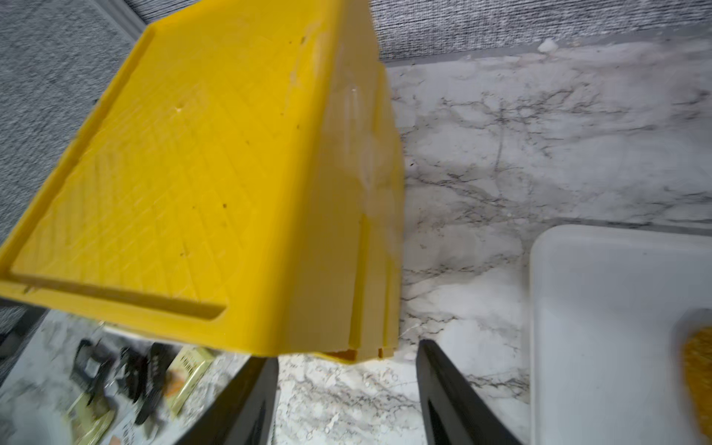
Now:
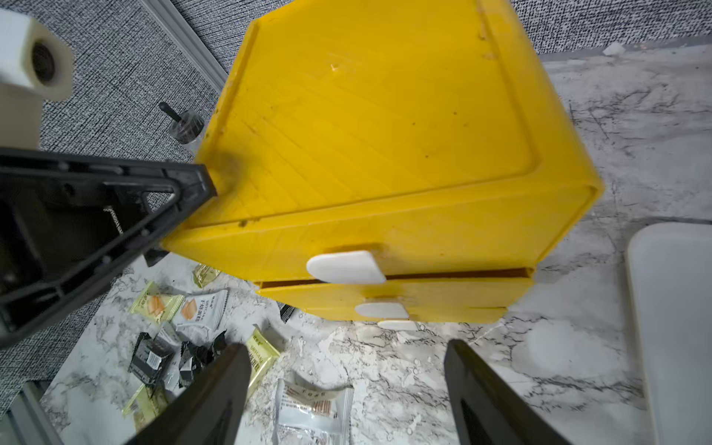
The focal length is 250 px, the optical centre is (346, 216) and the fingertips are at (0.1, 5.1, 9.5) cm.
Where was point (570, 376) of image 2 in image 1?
[472, 374]
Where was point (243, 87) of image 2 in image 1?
[114, 108]
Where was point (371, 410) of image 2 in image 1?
[294, 410]
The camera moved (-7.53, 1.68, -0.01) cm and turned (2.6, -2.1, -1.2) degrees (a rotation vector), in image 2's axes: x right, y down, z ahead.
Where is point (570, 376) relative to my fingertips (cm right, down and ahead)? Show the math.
Same point in image 1: (472, 374)
Lens distortion: small
Without the rotation = (472, 374) rotated by (-2.6, 2.1, 1.2) degrees = (484, 397)
Parallax in x = 484 - 570 = -86 px
Pixels from centre = 484 - 346 = 138 px
Depth = (focal length × move right - pixels from centre × move ahead) / parallax = (250 × (-7.53) - 138 × (-0.01)) / (-86) = (-1882.5 - (-1.38)) / (-86) = -1881.12 / (-86) = 21.9 cm
Right of the camera ≈ 19.7 cm
Down from the camera ≈ 13.2 cm
Offset = (right, down, depth) - fingertips = (19.7, 13.2, 21.9) - (0.1, 5.1, 9.5) = (19.6, 8.1, 12.4) cm
Between the fingers? no
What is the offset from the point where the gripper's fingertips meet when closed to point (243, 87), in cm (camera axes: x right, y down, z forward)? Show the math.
Same point in image 1: (114, 108)
Lens distortion: small
Without the rotation = (114, 108) rotated by (-2.6, 2.1, 1.2) degrees = (137, 120)
Parallax in x = 137 - 243 = -106 px
Pixels from centre = 137 - 346 = -209 px
Depth = (focal length × move right - pixels from centre × move ahead) / parallax = (250 × (-7.53) - (-209) × (-0.01)) / (-106) = (-1882.5 - 2.09) / (-106) = -1884.59 / (-106) = 17.8 cm
Right of the camera ≈ -7.3 cm
Down from the camera ≈ -8.5 cm
Offset = (right, down, depth) - fingertips = (-7.3, -8.5, 17.8) - (0.1, 5.1, 9.5) = (-7.4, -13.6, 8.3) cm
Between the fingers? no
